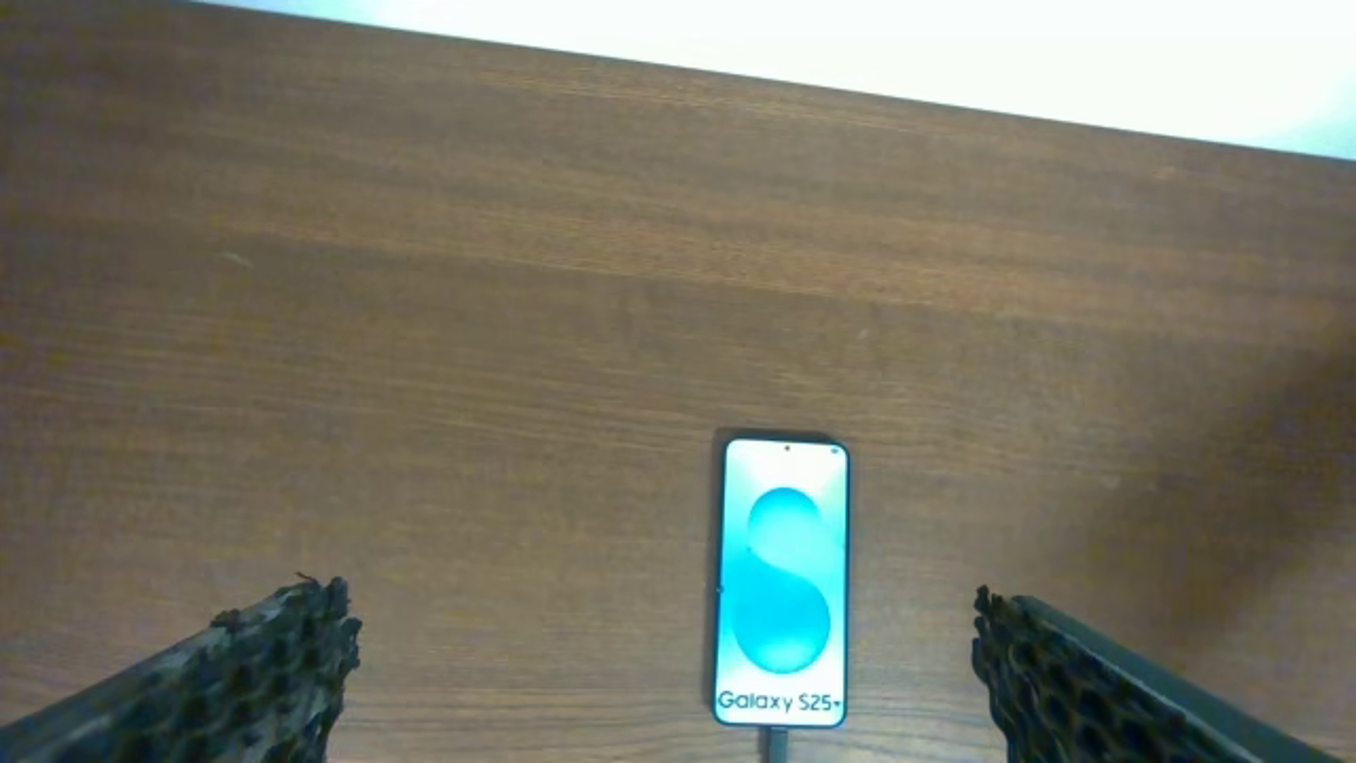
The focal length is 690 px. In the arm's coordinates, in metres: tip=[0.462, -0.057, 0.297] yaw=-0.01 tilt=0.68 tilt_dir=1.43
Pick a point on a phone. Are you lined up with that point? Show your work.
Phone: pixel (784, 473)
Spot straight below the gripper: (620, 559)
Offset right in the picture ~ 0.095 m
Offset up in the picture ~ 0.049 m
Picture right, in the arm's axes = (cos(yaw), sin(yaw)) = (cos(-0.01), sin(-0.01)) = (1.000, -0.010)
Picture up, in the arm's axes = (-sin(yaw), cos(yaw)) = (0.010, 1.000)
Move = offset right * picture right + offset up * picture up = 0.095 * (1.000, -0.010) + 0.049 * (0.010, 1.000) = (0.095, 0.048) m
Target = tip + move = (0.462, -0.057) + (0.095, 0.048) = (0.557, -0.009) m
Distance to move = sqrt(0.095**2 + 0.048**2) = 0.106 m
Lined up (within 0.02 m)? 0.106 >= 0.02, so no
